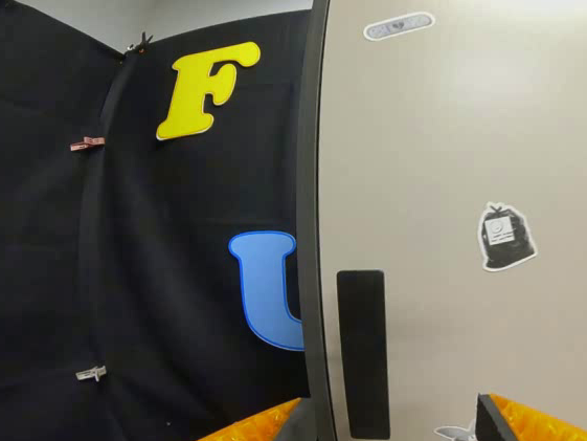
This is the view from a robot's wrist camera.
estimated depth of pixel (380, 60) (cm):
25.0
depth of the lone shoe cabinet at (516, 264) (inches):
7.9
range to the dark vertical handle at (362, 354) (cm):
23.1
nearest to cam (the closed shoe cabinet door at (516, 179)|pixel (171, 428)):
closed shoe cabinet door at (516, 179)
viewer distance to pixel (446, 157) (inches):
8.9
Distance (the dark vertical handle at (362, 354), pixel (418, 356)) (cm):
4.1
